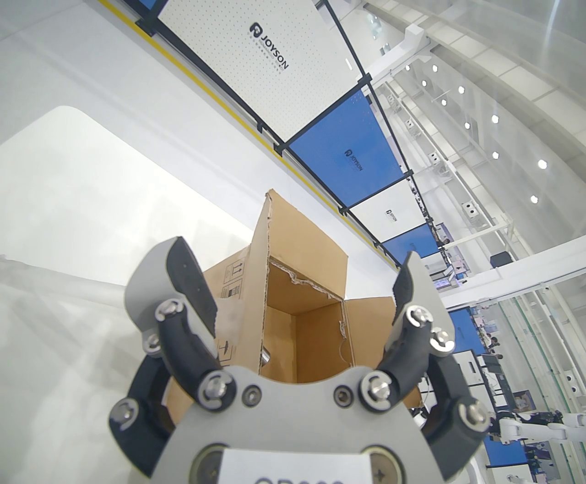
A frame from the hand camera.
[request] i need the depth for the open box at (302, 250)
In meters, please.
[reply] 0.447 m from the camera.
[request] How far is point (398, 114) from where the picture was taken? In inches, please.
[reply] It's 277.1 in away.
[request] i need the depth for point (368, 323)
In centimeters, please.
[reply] Close to 50.8 cm.
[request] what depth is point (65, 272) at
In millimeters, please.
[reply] I'd estimate 276 mm.
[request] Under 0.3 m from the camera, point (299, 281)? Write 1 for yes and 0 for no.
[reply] 0
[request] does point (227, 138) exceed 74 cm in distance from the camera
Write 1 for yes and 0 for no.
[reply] 1
